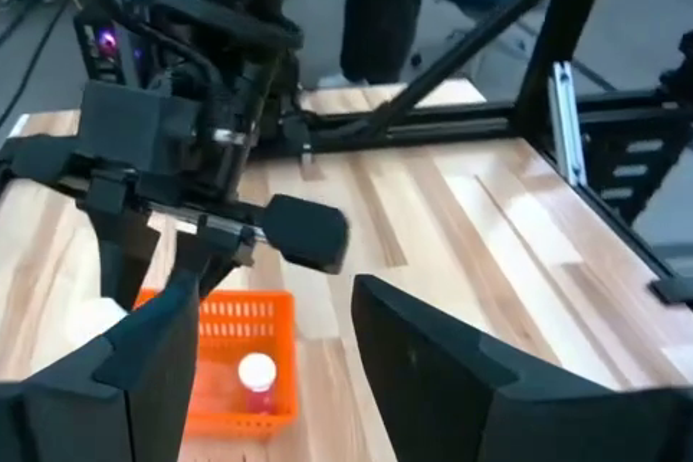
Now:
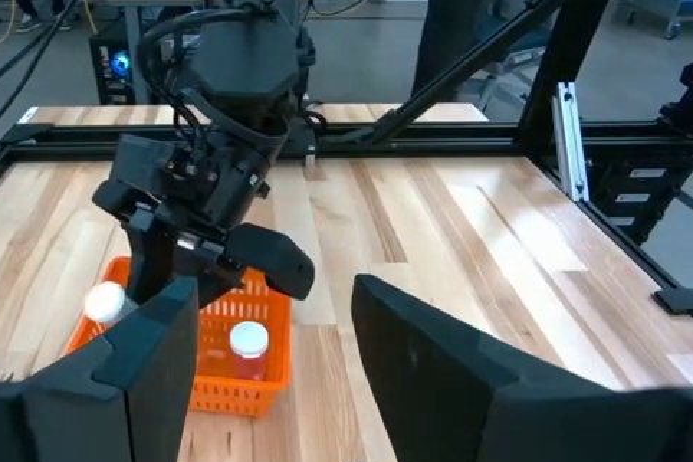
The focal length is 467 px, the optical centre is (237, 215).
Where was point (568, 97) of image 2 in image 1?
[564, 77]
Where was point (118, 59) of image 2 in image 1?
[104, 38]
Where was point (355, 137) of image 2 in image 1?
[351, 130]
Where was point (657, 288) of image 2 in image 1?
[653, 277]
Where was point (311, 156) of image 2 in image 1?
[307, 154]
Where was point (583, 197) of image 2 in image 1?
[580, 181]
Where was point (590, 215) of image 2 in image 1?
[587, 199]
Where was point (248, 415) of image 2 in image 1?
[260, 438]
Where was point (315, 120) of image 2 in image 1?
[309, 117]
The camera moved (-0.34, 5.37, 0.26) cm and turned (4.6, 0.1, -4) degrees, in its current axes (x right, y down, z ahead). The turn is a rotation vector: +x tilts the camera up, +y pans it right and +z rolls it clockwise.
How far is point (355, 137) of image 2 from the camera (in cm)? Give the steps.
Same point in image 1: (351, 130)
Lens distortion: small
Without the rotation = (351, 130) rotated by (-4.6, -0.1, 4) degrees = (353, 176)
Shift in y = 176 - 137 = 39 px
Pixels from centre = 176 - 215 = -39 px
Depth = (focal length * move down - pixels from centre * move ahead) / shift = (467 * 5.37 - (-39) * 0.26) / 39 = (2507.79 - (-10.14)) / 39 = 2517.93 / 39 = 64.6 cm
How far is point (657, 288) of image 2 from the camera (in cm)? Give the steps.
Same point in image 1: (653, 277)
Lens distortion: small
Without the rotation = (653, 277) rotated by (-4.6, -0.1, 4) degrees = (652, 345)
Shift in y = 345 - 288 = 57 px
Pixels from centre = 345 - 215 = 130 px
Depth = (focal length * move down - pixels from centre * move ahead) / shift = (467 * 5.37 - 130 * 0.26) / 57 = (2507.79 - 33.8) / 57 = 2473.99 / 57 = 43.4 cm
